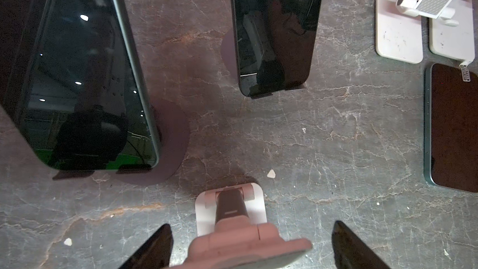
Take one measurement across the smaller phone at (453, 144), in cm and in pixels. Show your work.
Real span ≈ 14.5 cm
Opposite edges: (453, 67), (453, 188)
Apparent span = 188 - 67 = 121 px
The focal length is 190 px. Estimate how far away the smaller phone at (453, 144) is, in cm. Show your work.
Distance = focal length * real span / apparent span = 190 * 14.5 / 121 = 22.8 cm
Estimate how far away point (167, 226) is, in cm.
9.1
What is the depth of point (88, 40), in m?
0.084
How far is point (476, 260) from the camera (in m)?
0.218
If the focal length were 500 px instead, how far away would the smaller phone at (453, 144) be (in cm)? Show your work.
Distance = focal length * real span / apparent span = 500 * 14.5 / 121 = 59.9 cm
